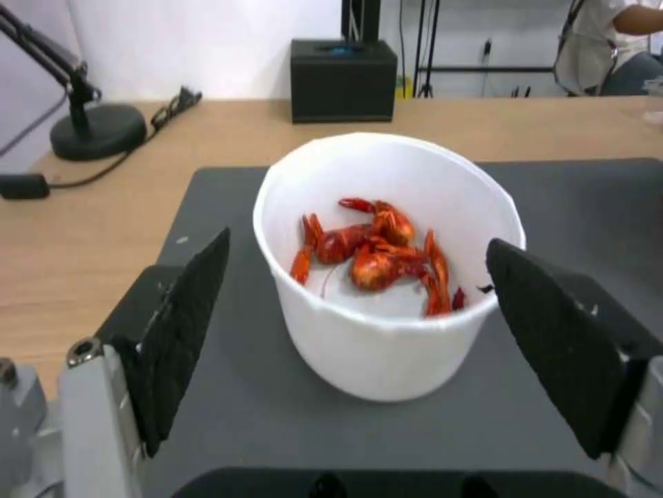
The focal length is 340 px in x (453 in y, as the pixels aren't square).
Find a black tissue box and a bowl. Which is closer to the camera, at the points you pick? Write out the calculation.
Black tissue box: pixel (342, 81), depth: about 63.0 cm
Bowl: pixel (371, 344), depth: about 24.0 cm
Depths: 24.0 < 63.0
Answer: bowl
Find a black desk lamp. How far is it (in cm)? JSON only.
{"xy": [97, 132], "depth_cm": 55.9}
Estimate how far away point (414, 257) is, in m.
0.364
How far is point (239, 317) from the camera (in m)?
0.343
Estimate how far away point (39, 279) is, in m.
0.371
